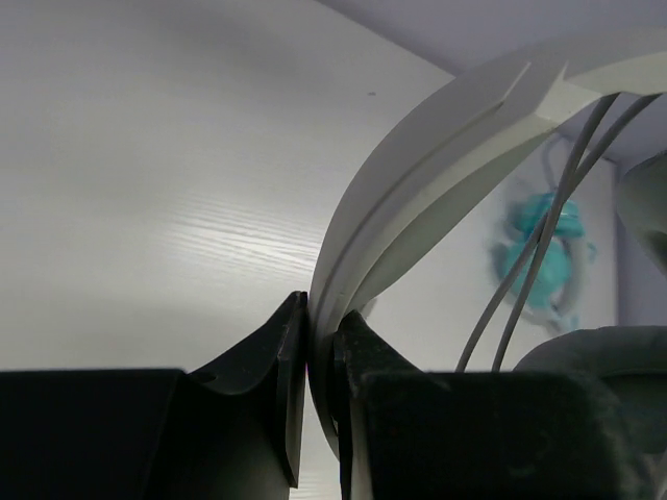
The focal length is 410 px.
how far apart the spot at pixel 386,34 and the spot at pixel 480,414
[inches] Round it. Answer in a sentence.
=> The distance of the spot at pixel 386,34 from the spot at pixel 480,414 is about 23 in.
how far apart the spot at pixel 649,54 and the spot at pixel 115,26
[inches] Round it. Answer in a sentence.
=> The distance of the spot at pixel 649,54 from the spot at pixel 115,26 is about 17 in.
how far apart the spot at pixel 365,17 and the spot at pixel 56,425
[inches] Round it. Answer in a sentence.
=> The distance of the spot at pixel 365,17 from the spot at pixel 56,425 is about 22 in.
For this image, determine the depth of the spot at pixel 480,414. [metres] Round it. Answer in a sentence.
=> The spot at pixel 480,414 has a depth from the camera of 0.03 m.
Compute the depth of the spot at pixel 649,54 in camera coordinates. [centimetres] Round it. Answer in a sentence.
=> The depth of the spot at pixel 649,54 is 8 cm.
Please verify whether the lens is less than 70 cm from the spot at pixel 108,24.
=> Yes
